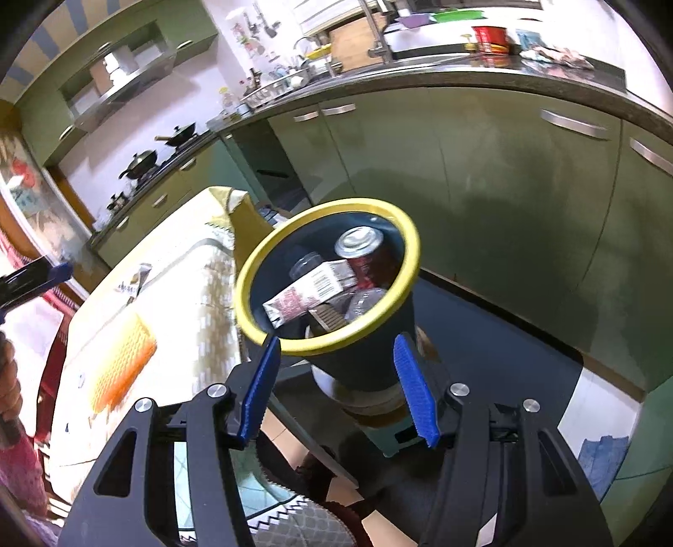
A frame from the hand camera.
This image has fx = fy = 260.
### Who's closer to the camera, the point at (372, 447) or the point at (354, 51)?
The point at (372, 447)

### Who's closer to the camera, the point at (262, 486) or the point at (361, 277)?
The point at (262, 486)

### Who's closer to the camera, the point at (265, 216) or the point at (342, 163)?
The point at (342, 163)

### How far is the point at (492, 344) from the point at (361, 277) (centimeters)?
73.3 centimeters

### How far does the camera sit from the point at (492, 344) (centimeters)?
80.1 centimeters

